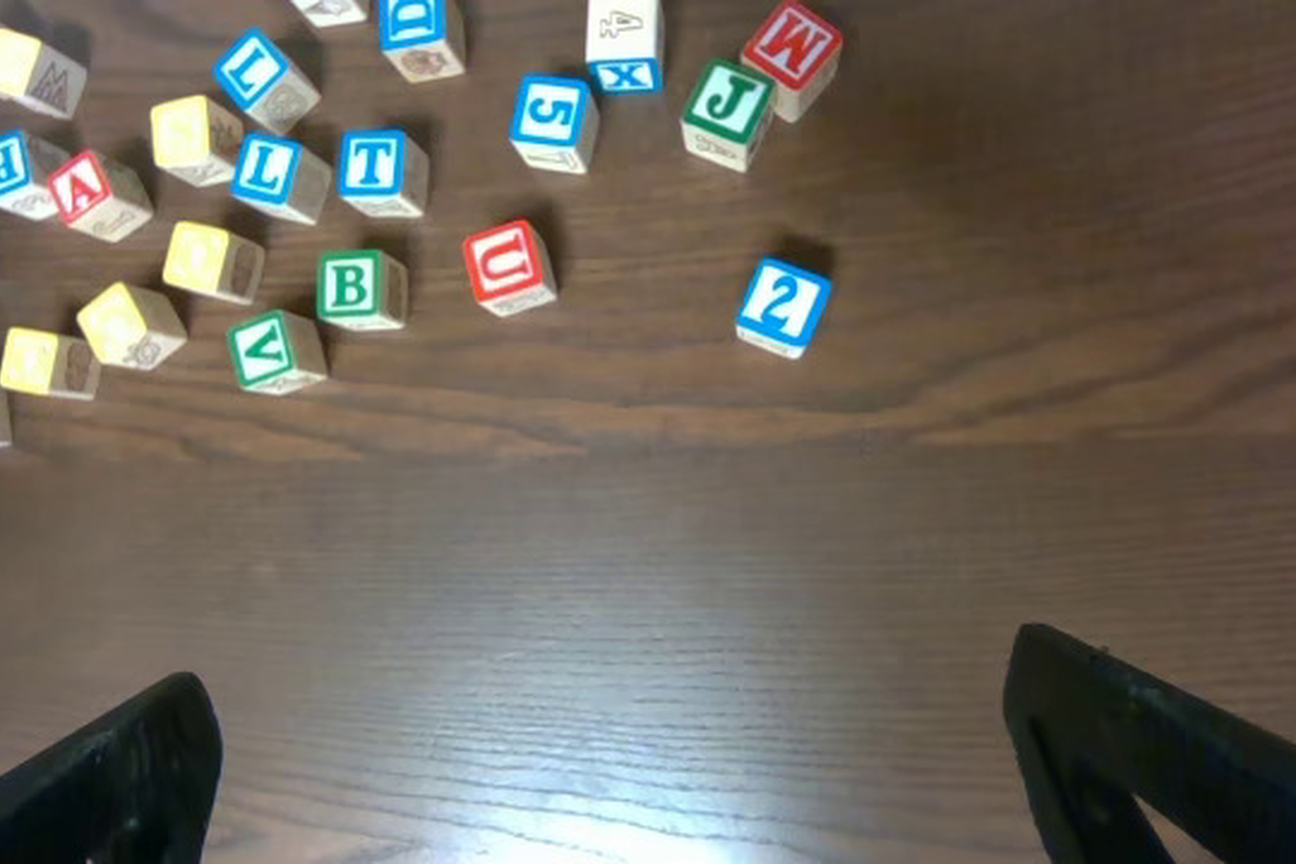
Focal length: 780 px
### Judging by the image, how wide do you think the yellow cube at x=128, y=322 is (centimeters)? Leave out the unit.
4.0

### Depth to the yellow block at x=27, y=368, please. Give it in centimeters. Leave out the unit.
37.8

